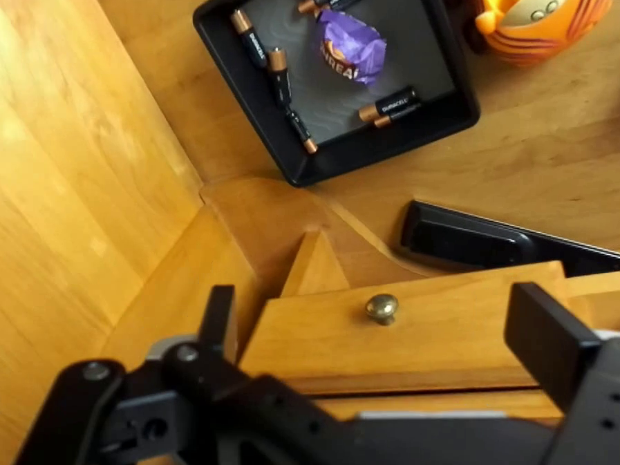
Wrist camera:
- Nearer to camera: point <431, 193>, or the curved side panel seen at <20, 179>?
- The curved side panel seen at <20, 179> is closer.
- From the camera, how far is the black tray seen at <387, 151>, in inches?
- Its depth is about 16.5 in.
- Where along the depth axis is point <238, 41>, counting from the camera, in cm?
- Around 41.9 cm.
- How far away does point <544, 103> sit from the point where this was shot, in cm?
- I'd estimate 41.8 cm.
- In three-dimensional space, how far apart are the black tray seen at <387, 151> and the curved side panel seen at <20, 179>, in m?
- About 0.278 m.
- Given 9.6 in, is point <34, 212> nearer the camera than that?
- no
